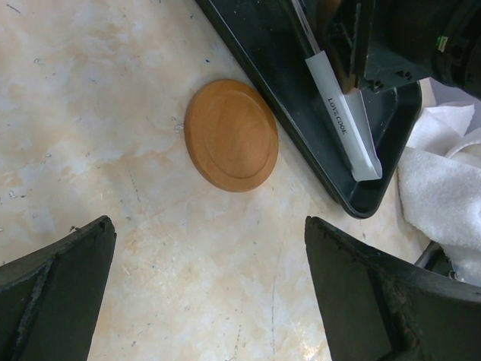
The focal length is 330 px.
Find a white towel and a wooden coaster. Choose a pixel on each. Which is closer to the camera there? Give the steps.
White towel: at (462, 172), depth ~ 37.8 cm
Wooden coaster: at (229, 123), depth ~ 25.7 cm
Compare the depths: 25.7 < 37.8
Closer: wooden coaster
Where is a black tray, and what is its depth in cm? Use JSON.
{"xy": [249, 22], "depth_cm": 28.9}
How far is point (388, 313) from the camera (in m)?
0.08
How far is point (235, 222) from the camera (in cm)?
25.9
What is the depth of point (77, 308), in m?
0.11
